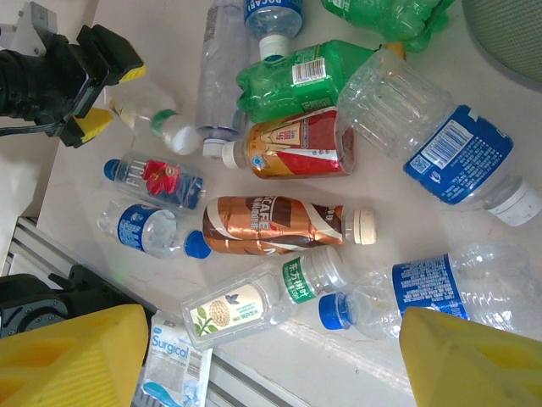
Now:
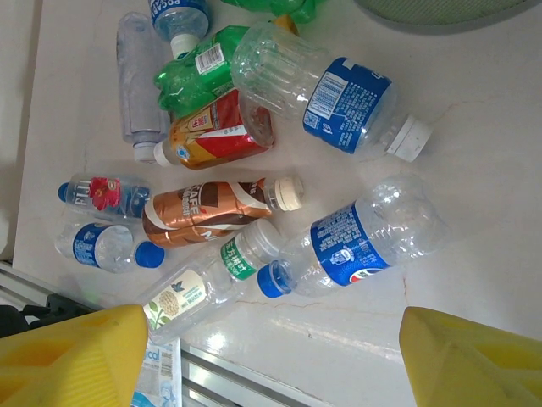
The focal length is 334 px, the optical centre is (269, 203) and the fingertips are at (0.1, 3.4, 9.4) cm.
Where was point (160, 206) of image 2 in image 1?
[226, 211]
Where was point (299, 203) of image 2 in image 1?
[375, 239]
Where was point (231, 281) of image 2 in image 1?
[288, 303]
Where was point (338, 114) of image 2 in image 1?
[455, 166]
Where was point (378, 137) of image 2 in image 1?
[484, 195]
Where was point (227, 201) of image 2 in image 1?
[300, 222]
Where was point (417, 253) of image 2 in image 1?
[512, 327]
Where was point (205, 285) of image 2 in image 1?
[263, 304]
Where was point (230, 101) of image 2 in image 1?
[326, 122]
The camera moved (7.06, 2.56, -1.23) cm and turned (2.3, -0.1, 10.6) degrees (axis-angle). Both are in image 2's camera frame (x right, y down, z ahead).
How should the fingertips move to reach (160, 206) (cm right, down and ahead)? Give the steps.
In image 1: (226, 211)
Lens distortion: small
Corrected for the turn = (226, 211) rotated by (-2.3, 0.1, -10.6) degrees = (230, 232)
Disparity in x = 230 − 160 = 70 px
Pixels from centre = 230 − 269 = -39 px
Depth = (focal length × move right − pixels from centre × move ahead) / disparity = (334 × 7.06 − (-39) × (-1.23)) / 70 = (2358.04 − 47.97) / 70 = 2310.07 / 70 = 33.0 cm
Right of the camera = (x − centre x) × depth / focal length = (160 − 269) × 33.0 / 334 = -10.8 cm
Down from the camera = (y − centre y) × depth / focal length = (206 − 203) × 33.0 / 334 = 0.3 cm
From the fingertips = (right, down, depth) − fingertips = (-10.8, 0.3, 33.0) − (0.1, 3.4, 9.4) = (-10.9, -3.1, 23.6) cm
Would closing now pinch that exact spot? no
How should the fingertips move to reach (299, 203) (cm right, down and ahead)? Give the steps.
In image 1: (375, 239)
Lens distortion: small
Corrected for the turn = (375, 239) rotated by (-2.3, 0.1, -10.6) degrees = (382, 232)
Disparity in x = 382 − 299 = 83 px
Pixels from centre = 382 − 269 = 113 px
Depth = (focal length × move right − pixels from centre × move ahead) / disparity = (334 × 7.06 − 113 × (-1.23)) / 83 = (2358.04 − (-138.99)) / 83 = 2497.03 / 83 = 30.1 cm
Right of the camera = (x − centre x) × depth / focal length = (299 − 269) × 30.1 / 334 = 2.7 cm
Down from the camera = (y − centre y) × depth / focal length = (203 − 203) × 30.1 / 334 = 0.0 cm
From the fingertips = (right, down, depth) − fingertips = (2.7, 0.0, 30.1) − (0.1, 3.4, 9.4) = (2.6, -3.4, 20.7) cm
Would closing now pinch that exact spot? no
